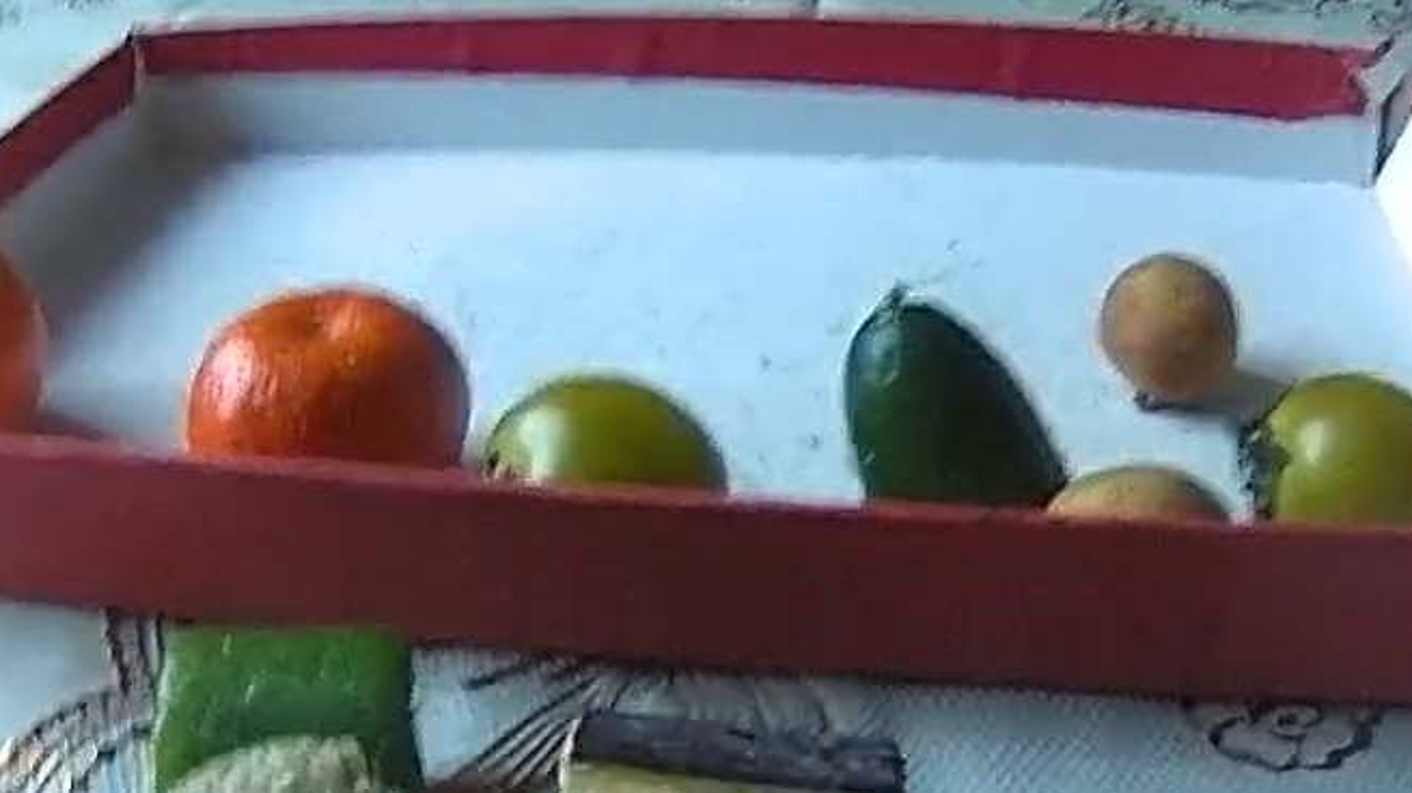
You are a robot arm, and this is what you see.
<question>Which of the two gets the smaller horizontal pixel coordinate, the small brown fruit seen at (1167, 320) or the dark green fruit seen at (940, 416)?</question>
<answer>the dark green fruit</answer>
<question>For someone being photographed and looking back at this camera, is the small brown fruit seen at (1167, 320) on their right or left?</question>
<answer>left</answer>
